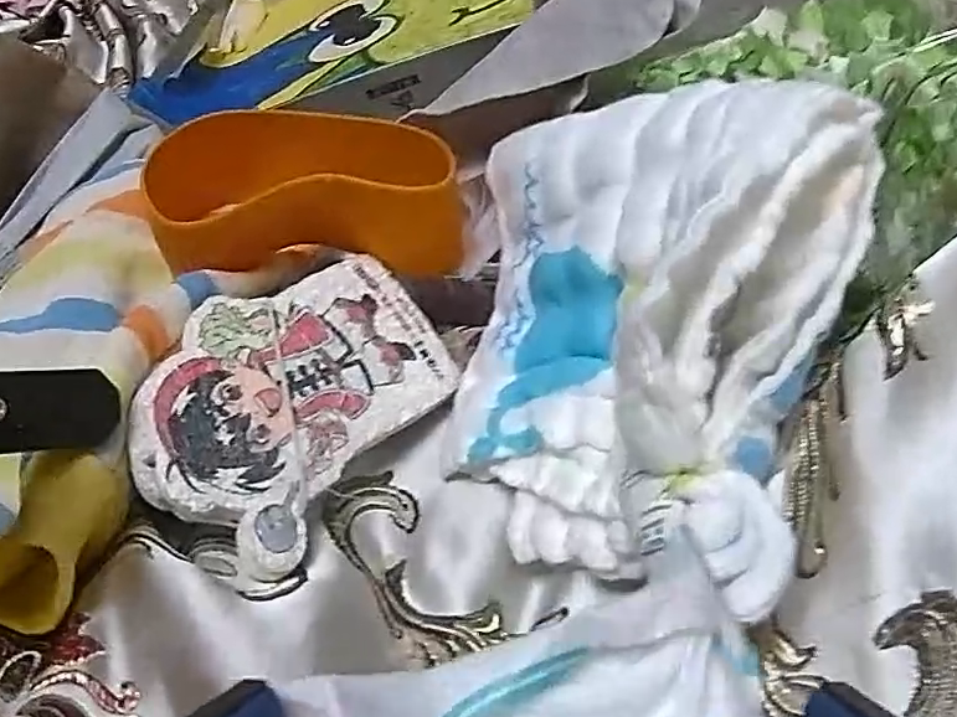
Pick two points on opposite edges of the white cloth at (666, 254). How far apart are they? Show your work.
Physical size ~ 11.3 cm
Endpoints: (588, 568), (709, 82)
Size in the image = sqrt((709 - 588)**2 + (568 - 82)**2) = 501 px
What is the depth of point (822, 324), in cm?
17.2
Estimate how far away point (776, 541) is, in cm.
16.2
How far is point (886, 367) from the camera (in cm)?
20.5
